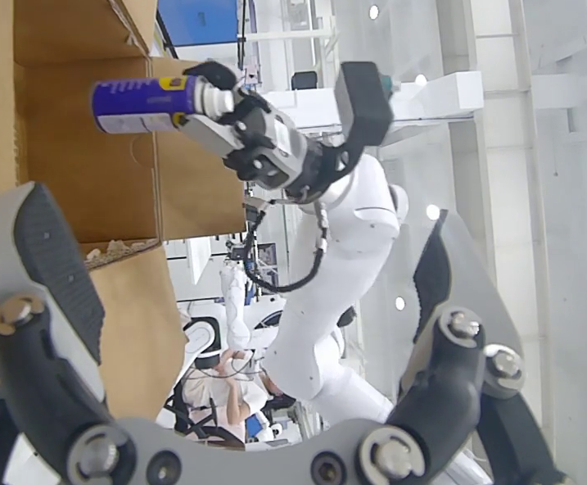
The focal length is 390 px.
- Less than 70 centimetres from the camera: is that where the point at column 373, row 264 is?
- Yep.
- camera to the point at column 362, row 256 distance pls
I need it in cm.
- 48.2 centimetres.
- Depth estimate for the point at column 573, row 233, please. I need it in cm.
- 462.0 centimetres.
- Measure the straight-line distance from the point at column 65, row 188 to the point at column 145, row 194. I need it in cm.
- 9.6 centimetres.
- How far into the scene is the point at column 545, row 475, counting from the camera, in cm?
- 7.5 centimetres.
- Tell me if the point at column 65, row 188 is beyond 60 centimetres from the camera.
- Nope.
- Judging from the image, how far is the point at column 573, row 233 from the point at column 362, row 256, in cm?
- 512.3 centimetres.
